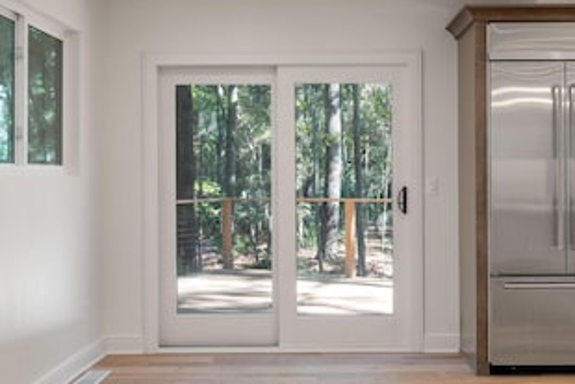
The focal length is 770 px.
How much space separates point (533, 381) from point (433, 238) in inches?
46.5

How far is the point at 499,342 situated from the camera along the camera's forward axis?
4596 mm

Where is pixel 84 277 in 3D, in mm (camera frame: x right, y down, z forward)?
(-1271, 534, 4958)

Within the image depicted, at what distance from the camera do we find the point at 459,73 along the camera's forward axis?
16.9 ft

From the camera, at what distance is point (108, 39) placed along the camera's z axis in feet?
17.6

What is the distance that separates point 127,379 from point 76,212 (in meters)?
1.05

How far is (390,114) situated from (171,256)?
1804mm

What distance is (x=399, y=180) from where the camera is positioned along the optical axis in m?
5.28

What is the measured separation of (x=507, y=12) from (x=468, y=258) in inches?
60.7

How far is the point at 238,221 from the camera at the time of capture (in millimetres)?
5395

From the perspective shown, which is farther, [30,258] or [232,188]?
[232,188]

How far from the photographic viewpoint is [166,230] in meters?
5.40

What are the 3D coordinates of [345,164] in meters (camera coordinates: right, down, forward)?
(0.41, -0.19, 5.32)

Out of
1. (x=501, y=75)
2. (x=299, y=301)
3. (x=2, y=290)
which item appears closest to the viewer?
(x=2, y=290)

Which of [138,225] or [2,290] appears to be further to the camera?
[138,225]

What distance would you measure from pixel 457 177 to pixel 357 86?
3.04ft

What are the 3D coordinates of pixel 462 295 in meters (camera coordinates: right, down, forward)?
(1.15, 0.68, 5.06)

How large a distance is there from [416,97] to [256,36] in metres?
1.17

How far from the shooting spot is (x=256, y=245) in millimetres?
5404

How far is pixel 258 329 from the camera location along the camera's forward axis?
5419 mm

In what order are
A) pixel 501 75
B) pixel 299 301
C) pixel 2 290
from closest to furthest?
pixel 2 290
pixel 501 75
pixel 299 301

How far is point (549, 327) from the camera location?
4.58m
